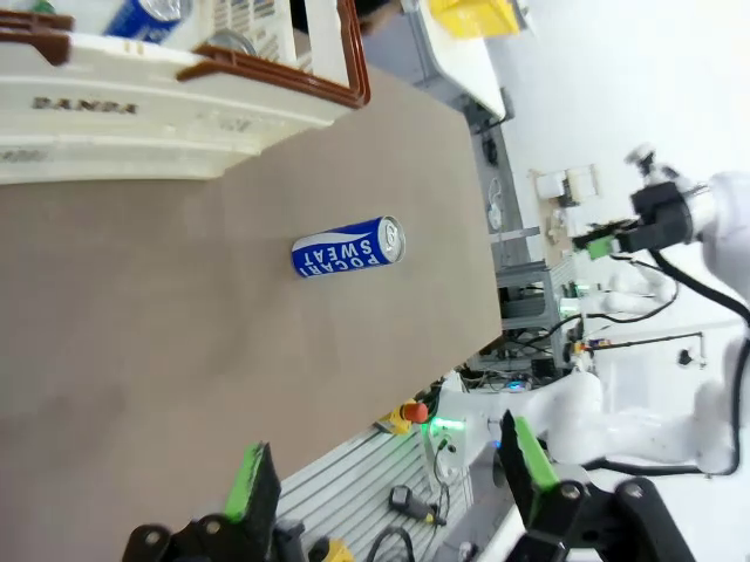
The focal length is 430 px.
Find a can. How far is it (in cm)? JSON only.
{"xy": [348, 247], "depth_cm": 44.9}
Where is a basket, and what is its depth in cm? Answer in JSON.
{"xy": [176, 111], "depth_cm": 24.0}
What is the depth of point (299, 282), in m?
0.507
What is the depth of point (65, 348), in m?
0.276
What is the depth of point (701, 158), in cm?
290.0
